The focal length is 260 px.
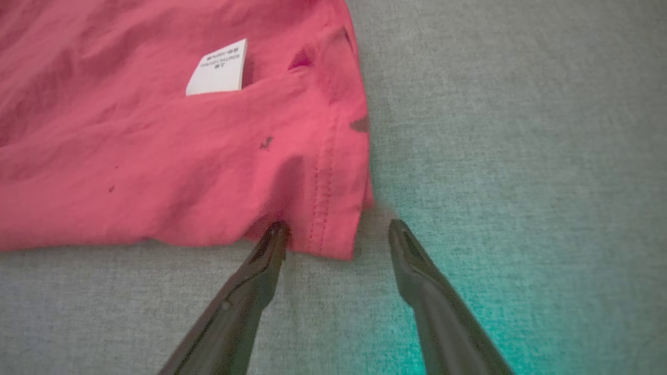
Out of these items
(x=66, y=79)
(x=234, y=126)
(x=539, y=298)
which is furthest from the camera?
(x=66, y=79)

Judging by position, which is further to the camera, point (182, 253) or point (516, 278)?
point (182, 253)

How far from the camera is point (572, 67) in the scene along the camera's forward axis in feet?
0.367

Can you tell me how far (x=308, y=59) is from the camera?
0.106 m

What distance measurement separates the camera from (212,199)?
10.0 centimetres

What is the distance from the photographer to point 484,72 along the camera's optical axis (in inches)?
4.57

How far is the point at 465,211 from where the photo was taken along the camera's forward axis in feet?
0.319

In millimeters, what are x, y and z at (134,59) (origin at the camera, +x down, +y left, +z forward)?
(-82, 109, 136)

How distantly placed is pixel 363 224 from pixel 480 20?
4.94 inches

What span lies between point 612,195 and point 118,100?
0.743 feet

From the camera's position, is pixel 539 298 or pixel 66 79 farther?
pixel 66 79

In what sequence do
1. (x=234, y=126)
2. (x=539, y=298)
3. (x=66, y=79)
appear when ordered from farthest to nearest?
(x=66, y=79), (x=234, y=126), (x=539, y=298)

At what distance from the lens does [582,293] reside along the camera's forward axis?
0.274 feet

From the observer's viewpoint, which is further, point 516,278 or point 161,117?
point 161,117

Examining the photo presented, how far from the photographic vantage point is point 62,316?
0.110m

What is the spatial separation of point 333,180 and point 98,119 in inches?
5.22

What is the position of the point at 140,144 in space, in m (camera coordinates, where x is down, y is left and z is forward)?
(-0.029, 0.087, 0.113)

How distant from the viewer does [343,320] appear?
0.093 meters

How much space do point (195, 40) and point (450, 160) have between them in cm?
14.1

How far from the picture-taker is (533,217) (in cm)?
9.3

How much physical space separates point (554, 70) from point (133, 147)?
19.5 cm

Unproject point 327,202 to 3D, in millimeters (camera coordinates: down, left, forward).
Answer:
(-2, 2, 94)

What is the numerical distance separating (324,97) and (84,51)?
15.2 cm
